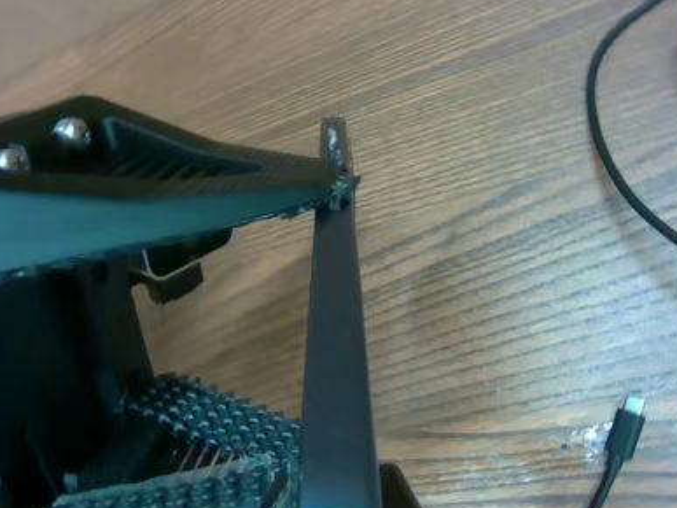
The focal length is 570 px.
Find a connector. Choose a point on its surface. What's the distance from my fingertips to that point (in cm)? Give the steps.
Where the fingertips would meet: at (357, 493), depth: about 9.5 cm
Connector: at (627, 428), depth: about 25.4 cm
Forward = object depth - fingertip depth = 25.4 - 9.5 = 15.9 cm
Right of the fingertips: about 12.1 cm
Down from the fingertips: about 2.9 cm
Straight-line distance = sqrt(forward^2 + right^2 + down^2) = sqrt(15.9^2 + 12.1^2 + 2.9^2) = 20.2 cm
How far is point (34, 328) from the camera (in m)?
0.14
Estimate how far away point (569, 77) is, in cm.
31.4
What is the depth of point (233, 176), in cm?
11.5
